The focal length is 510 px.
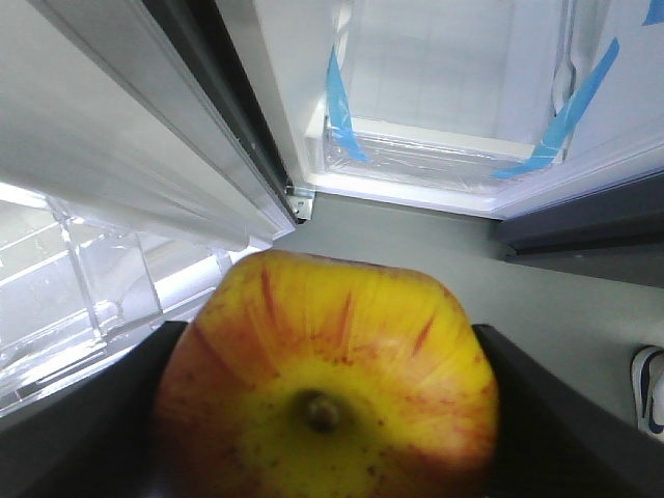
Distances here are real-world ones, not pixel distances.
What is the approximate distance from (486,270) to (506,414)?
911mm

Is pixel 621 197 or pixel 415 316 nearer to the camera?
pixel 415 316

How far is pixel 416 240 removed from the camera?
973 mm

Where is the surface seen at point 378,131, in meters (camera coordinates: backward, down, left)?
(-0.616, -0.121, -0.058)

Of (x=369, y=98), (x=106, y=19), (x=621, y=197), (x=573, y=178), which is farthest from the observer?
(x=369, y=98)

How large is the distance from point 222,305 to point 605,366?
40.50 inches

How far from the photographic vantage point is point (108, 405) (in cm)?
8.0

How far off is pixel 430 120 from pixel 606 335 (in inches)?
20.45

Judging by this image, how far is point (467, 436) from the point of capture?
91mm

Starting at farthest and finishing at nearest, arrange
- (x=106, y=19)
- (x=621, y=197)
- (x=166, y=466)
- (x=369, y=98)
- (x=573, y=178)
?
(x=369, y=98), (x=573, y=178), (x=621, y=197), (x=106, y=19), (x=166, y=466)

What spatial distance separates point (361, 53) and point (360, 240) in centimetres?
33.4

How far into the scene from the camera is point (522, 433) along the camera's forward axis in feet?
0.30

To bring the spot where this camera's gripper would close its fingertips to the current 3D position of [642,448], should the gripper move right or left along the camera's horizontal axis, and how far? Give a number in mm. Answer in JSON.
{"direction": "right", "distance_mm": 43}

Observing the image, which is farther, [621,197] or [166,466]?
[621,197]

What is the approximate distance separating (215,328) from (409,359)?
1.41 inches

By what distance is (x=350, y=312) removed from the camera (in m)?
0.09

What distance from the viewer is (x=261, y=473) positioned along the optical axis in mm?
89

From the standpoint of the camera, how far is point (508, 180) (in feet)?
2.35

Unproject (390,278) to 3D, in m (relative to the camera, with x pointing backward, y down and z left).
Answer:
(-0.101, 0.009, -0.012)

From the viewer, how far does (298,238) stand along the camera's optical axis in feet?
3.20

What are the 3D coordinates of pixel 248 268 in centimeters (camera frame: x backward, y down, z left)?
(-10.4, 0.7, 1.6)

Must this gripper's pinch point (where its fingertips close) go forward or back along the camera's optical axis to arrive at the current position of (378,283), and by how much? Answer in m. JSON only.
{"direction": "back", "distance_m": 0.022}

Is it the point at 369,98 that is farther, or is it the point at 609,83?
the point at 369,98

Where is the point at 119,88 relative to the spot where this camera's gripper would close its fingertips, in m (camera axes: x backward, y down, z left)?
(-0.069, -0.083, 0.077)

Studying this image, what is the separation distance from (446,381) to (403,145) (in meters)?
0.56

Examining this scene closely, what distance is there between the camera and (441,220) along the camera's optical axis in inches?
38.44

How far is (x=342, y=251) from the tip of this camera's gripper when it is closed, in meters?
0.85
